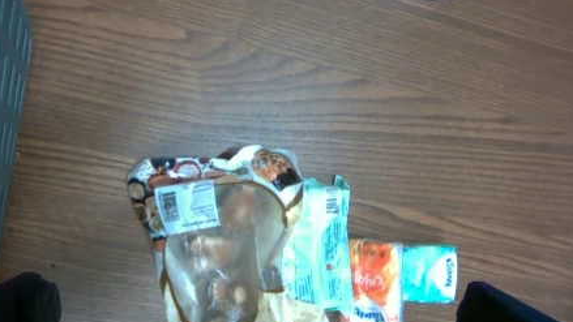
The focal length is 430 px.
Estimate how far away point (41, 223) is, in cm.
34.3
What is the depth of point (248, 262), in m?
0.34
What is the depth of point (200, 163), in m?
0.35
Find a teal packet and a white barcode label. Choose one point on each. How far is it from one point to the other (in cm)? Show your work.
Teal packet: at (428, 267), depth: about 40.0 cm
White barcode label: at (188, 209), depth: about 33.7 cm
Difference across the image: about 22.6 cm
Depth difference = 40.0 - 33.7 = 6.3 cm
Distance = sqrt(difference across the image^2 + depth difference^2) = sqrt(22.6^2 + 6.3^2) = 23.5 cm
